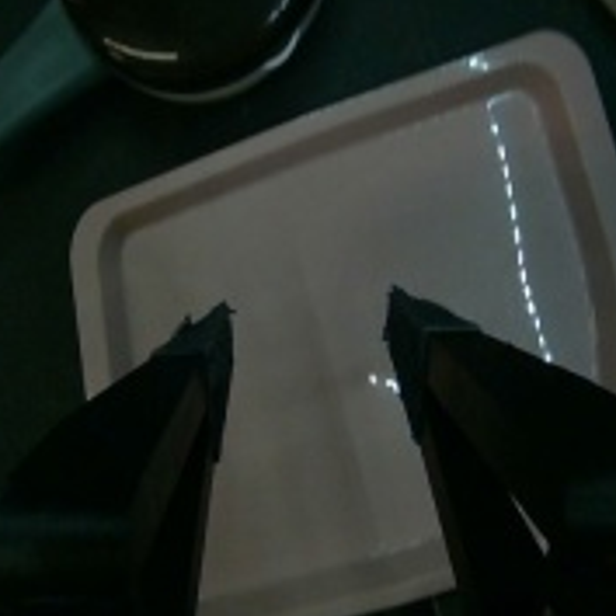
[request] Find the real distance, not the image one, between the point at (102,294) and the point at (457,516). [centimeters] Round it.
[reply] Approx. 17 cm
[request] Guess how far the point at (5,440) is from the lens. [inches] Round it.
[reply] Approx. 10 in
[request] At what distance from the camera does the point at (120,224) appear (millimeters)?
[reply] Approx. 233 mm
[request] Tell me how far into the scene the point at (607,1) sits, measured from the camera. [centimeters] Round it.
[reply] Approx. 23 cm
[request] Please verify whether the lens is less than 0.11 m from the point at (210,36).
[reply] No
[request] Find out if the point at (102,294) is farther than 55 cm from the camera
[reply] No
